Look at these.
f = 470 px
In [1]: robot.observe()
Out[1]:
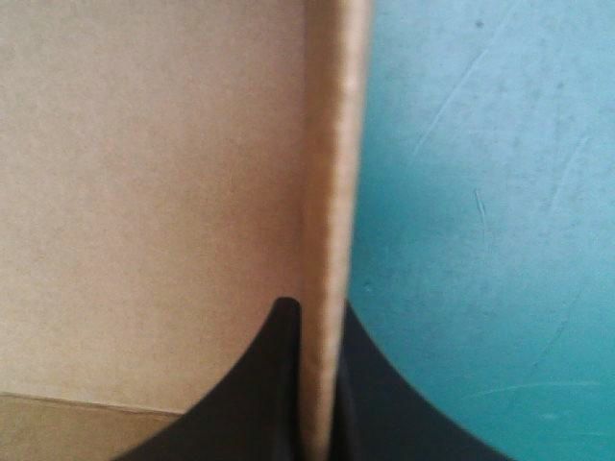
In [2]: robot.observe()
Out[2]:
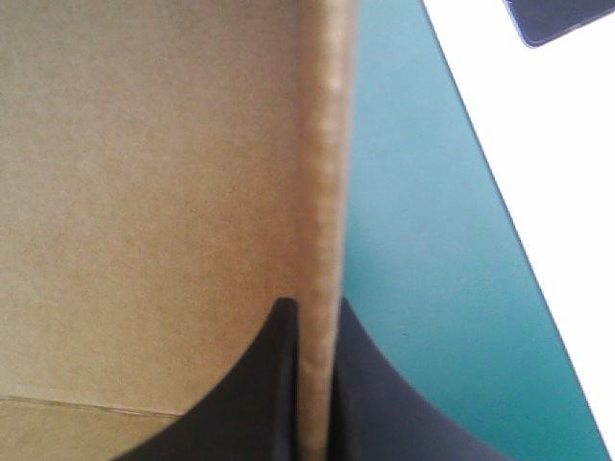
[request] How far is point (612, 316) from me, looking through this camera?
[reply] I'd estimate 26.0cm.
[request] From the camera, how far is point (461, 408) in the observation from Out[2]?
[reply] The depth is 26.3cm.
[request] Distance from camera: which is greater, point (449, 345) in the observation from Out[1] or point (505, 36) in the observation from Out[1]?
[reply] Point (449, 345) in the observation from Out[1] lies farther out.
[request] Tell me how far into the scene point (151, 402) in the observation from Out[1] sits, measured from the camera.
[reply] It's 18.8cm away.
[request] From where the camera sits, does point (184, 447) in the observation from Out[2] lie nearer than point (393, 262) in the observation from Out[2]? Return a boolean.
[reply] True
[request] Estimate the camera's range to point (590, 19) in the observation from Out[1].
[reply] Around 14.2cm.
